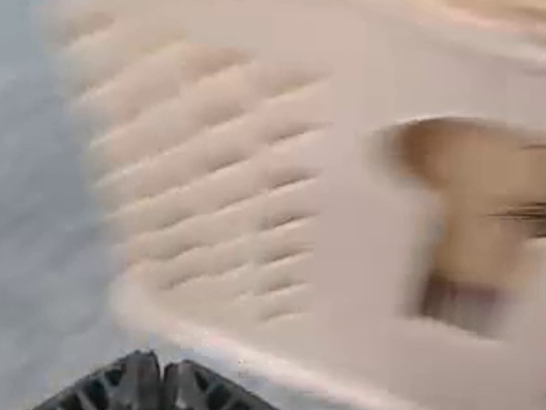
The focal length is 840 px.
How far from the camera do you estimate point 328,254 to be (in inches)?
8.56

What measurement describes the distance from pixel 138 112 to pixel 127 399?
9.2 cm

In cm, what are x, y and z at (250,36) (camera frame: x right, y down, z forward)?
(-0.4, -3.2, 16.1)

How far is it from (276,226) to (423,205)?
40 millimetres

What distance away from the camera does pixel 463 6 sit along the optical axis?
0.468ft

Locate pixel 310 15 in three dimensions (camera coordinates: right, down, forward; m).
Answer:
(0.007, -0.034, 0.151)

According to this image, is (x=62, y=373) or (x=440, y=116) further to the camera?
(x=62, y=373)

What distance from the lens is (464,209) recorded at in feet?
0.63

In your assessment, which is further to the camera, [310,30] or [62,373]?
[62,373]

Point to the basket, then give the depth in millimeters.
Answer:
[282,215], 209 millimeters

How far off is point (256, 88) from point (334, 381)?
0.386 ft

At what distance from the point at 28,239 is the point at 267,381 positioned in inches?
3.87

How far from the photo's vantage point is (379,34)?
0.15 metres

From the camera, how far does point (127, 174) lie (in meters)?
0.21

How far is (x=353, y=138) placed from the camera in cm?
17.7

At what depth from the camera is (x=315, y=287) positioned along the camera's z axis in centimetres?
23.1

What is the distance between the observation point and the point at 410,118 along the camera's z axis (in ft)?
0.55
